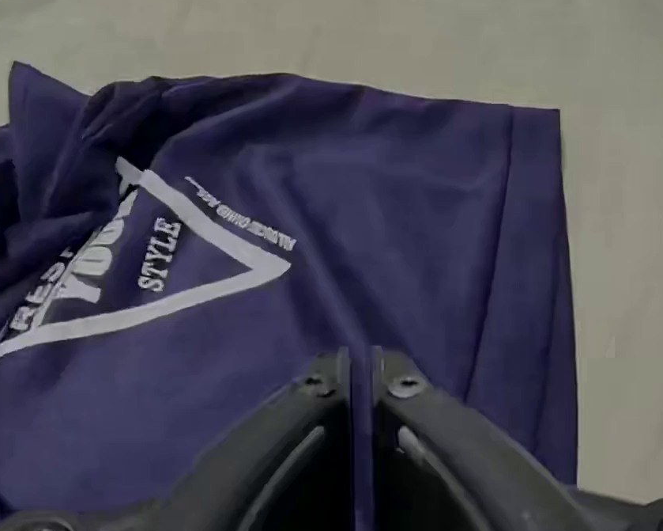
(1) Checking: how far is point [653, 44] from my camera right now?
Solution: Roughly 0.428 metres.
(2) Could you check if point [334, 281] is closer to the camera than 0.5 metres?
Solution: Yes.
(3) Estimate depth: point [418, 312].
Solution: Roughly 0.299 metres.
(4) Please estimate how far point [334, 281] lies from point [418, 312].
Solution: Roughly 0.062 metres.
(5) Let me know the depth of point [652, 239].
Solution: Roughly 0.304 metres.
